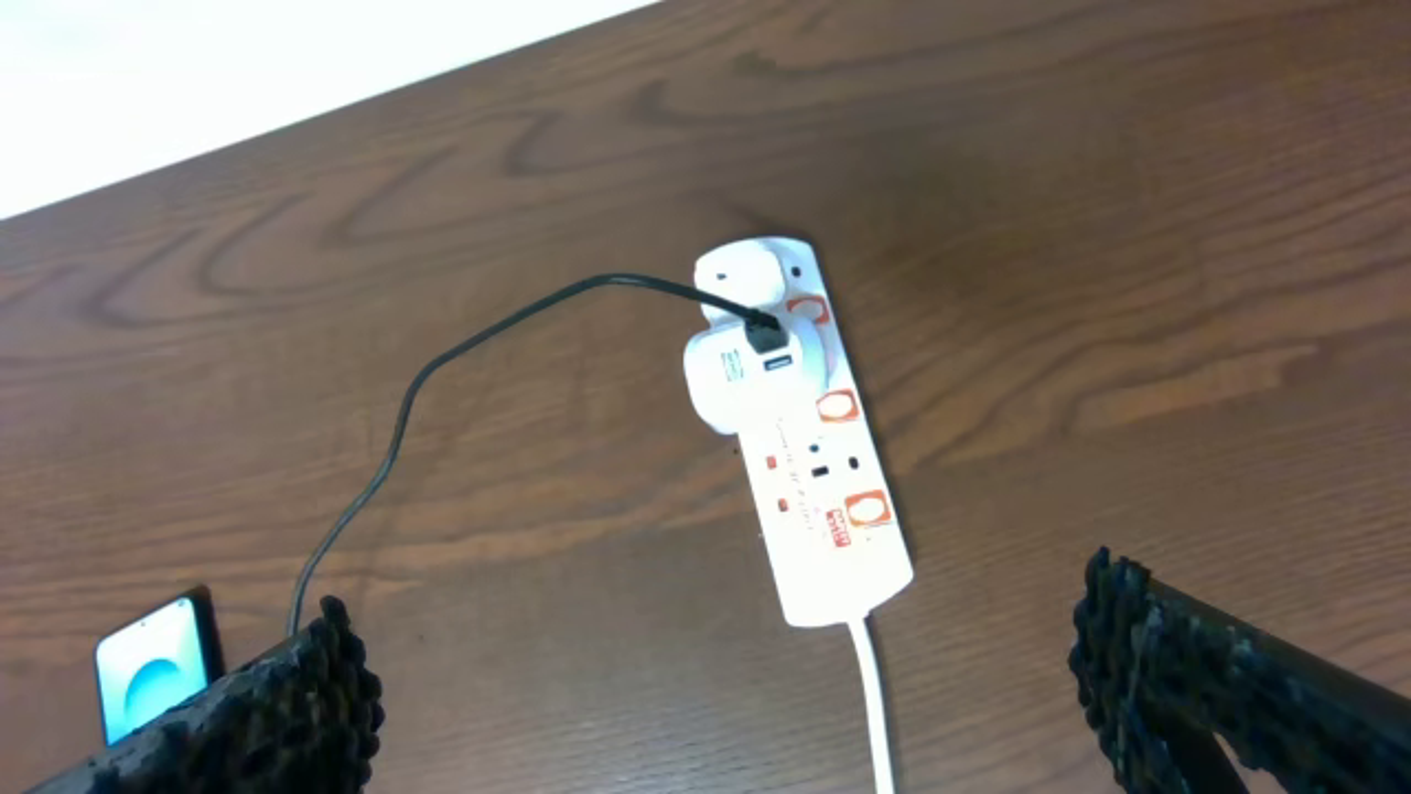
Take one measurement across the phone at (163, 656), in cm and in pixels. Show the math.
True size: about 7.9 cm
Edge pixels: (99, 696), (214, 626)
Size in pixels = sqrt((214 - 99)^2 + (696 - 626)^2) = 135 px
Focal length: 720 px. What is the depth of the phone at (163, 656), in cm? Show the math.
Distance = focal length * true size / size in pixels = 720 * 7.9 / 135 = 42.1 cm
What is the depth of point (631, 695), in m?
0.371
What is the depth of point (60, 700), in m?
0.435
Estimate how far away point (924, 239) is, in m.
0.406
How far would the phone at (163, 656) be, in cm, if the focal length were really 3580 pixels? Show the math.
Distance = focal length * true size / size in pixels = 3580 * 7.9 / 135 = 209.5 cm
